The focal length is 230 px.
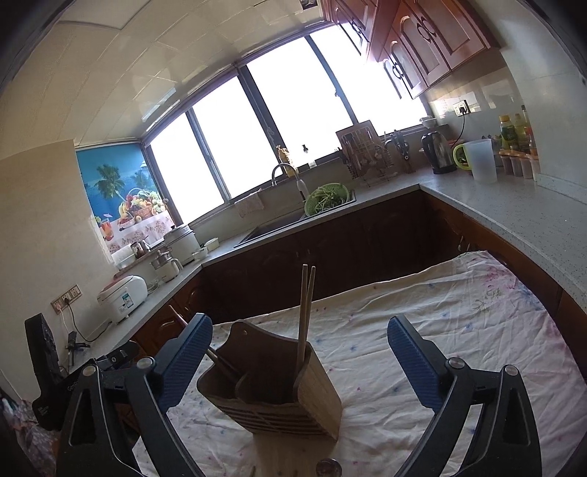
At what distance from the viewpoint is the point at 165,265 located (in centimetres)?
139.2

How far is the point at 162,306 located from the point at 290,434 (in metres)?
1.12

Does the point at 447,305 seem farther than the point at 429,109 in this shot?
No

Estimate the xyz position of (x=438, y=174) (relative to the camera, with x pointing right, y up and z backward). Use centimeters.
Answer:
(73.8, 40.5, -97.6)

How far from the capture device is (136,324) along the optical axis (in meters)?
0.86

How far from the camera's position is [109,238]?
4.522 feet

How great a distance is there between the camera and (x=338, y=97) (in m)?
1.49

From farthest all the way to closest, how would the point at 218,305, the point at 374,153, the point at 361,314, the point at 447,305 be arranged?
the point at 218,305, the point at 374,153, the point at 361,314, the point at 447,305

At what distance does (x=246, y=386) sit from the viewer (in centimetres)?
21.5

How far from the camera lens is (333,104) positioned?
5.011ft

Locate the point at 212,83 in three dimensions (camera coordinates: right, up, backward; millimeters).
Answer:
(-793, 1563, -1556)

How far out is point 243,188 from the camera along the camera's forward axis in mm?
1986

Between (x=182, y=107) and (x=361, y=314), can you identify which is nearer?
(x=361, y=314)

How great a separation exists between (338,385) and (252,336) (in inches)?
6.77

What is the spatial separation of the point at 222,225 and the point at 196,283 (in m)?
0.73

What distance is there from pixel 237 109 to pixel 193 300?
1633 millimetres

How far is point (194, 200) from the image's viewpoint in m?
2.12

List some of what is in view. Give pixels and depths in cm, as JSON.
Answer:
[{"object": "wooden holder", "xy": [272, 396], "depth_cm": 23.1}]
